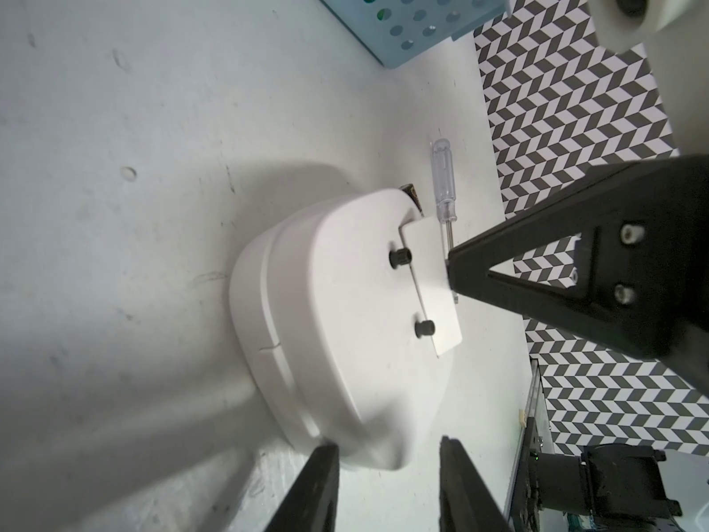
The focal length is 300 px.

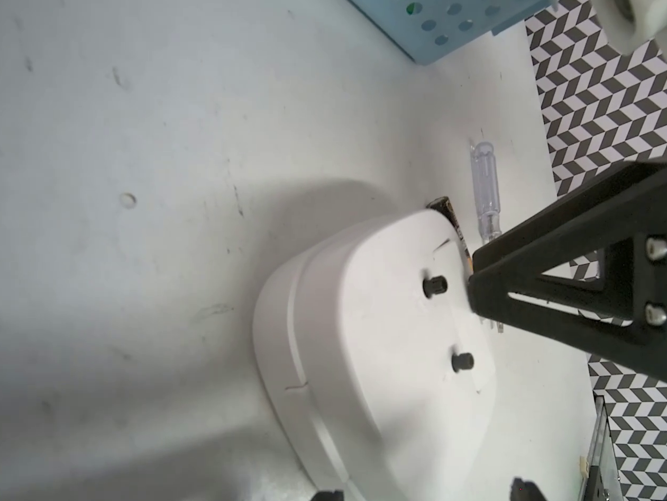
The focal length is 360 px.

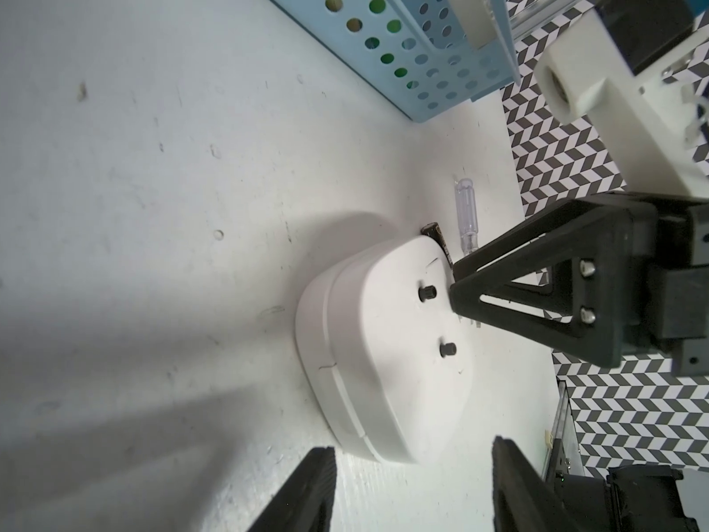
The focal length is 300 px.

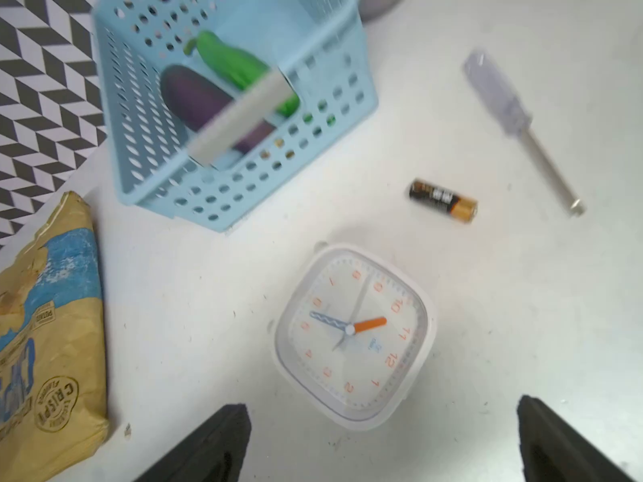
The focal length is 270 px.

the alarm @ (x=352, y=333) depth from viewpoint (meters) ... 0.184
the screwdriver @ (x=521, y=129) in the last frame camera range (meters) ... 0.179
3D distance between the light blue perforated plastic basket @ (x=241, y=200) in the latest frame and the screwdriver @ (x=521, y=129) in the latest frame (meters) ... 0.234
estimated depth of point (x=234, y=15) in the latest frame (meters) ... 0.382
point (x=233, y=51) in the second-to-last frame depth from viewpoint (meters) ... 0.134
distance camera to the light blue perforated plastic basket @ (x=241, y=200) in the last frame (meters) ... 0.264
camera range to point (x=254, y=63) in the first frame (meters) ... 0.120
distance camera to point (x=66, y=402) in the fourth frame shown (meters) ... 0.276
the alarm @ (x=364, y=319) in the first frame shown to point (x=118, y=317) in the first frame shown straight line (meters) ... 0.065
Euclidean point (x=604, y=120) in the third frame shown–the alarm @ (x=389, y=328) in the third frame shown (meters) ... 0.136
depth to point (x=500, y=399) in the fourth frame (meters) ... 0.143
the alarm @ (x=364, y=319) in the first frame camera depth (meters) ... 0.098
